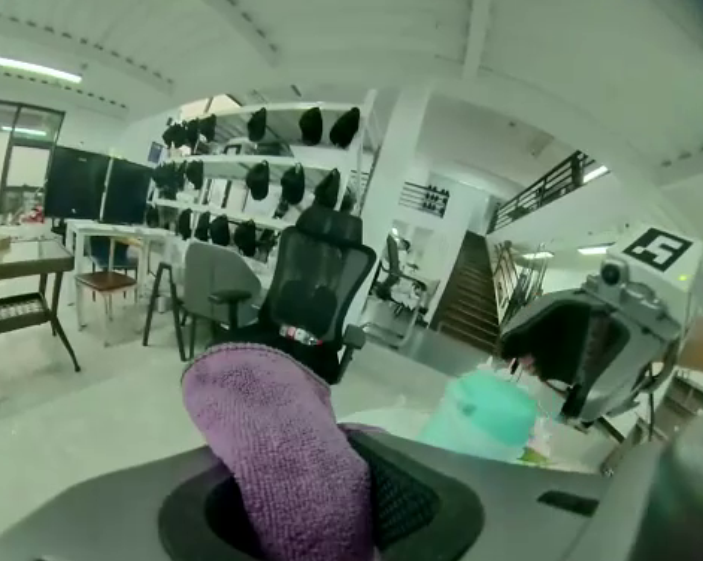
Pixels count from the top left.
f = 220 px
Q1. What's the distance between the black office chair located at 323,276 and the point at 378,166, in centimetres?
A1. ~113.0 centimetres.

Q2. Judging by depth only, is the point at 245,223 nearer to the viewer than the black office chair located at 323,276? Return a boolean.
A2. False

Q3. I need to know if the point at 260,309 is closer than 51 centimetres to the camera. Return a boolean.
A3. False

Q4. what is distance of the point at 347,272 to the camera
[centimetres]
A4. ~117.2 centimetres.

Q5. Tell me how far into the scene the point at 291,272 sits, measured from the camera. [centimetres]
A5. ~117.1 centimetres.

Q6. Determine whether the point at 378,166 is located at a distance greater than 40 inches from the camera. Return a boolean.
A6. True

